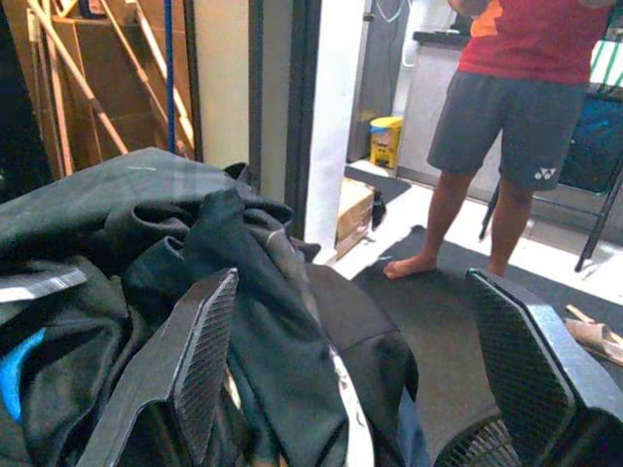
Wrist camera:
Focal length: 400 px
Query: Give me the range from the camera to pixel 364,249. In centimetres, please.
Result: 138.9 centimetres
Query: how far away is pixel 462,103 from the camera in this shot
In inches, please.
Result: 41.6 inches
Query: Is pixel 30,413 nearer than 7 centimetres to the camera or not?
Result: no
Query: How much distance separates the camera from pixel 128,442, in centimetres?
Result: 6.1 centimetres
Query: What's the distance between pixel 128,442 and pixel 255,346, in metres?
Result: 0.128 metres
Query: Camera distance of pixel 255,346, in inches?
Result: 7.4 inches
